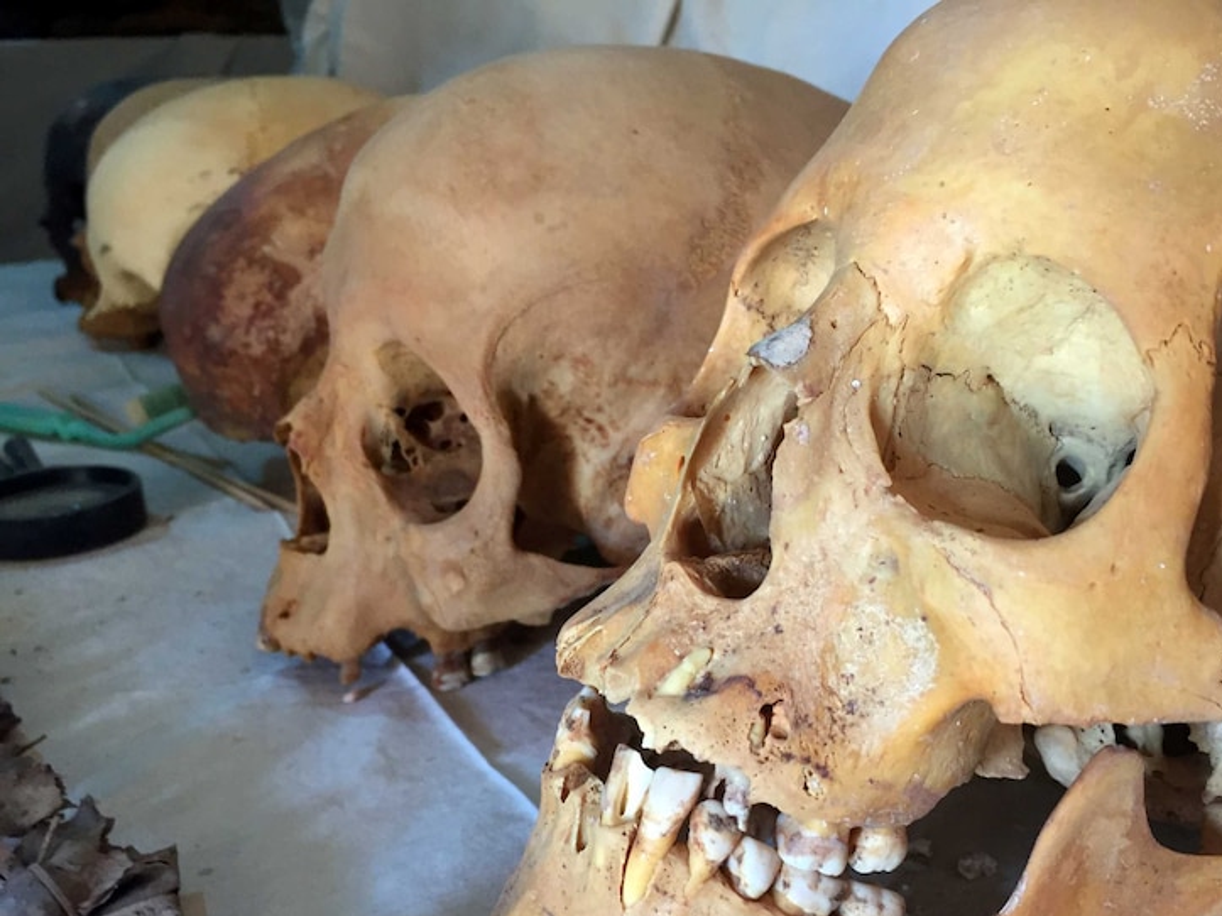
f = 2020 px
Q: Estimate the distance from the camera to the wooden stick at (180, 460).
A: 0.605 meters
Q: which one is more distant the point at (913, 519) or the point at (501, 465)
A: The point at (501, 465)
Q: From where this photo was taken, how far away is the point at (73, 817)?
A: 0.369 meters
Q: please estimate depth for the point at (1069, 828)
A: 0.304 meters
